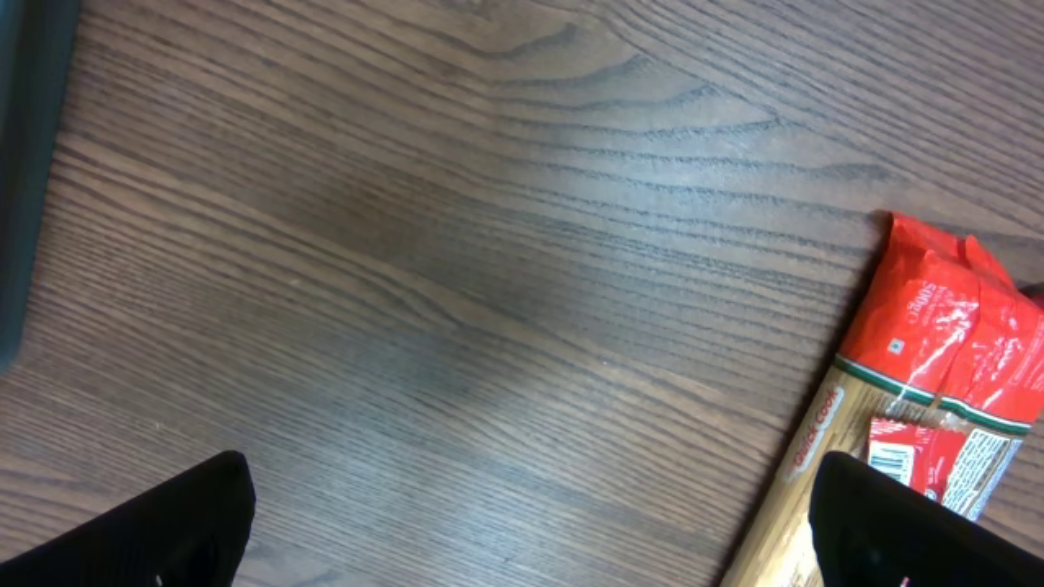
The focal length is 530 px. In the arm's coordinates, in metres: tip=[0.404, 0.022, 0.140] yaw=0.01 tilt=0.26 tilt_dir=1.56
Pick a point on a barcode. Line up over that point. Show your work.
Barcode: at (889, 455)
Where the gripper would land: (520, 306)
Offset right in the picture ≈ 0.150 m
Offset up in the picture ≈ -0.052 m
Picture right, in the arm's axes = (cos(yaw), sin(yaw)) = (cos(0.01), sin(0.01)) = (1.000, 0.010)
Picture up, in the arm's axes = (-sin(yaw), cos(yaw)) = (-0.010, 1.000)
Move = offset right * picture right + offset up * picture up = 0.150 * (1.000, 0.010) + (-0.052) * (-0.010, 1.000) = (0.151, -0.050) m
Target = tip + move = (0.404, 0.022) + (0.151, -0.050) = (0.555, -0.028) m
Distance to move = sqrt(0.151^2 + (-0.050)^2) = 0.159 m
Lined up to begin with (within 0.02 m)? 0.159 >= 0.02, so no
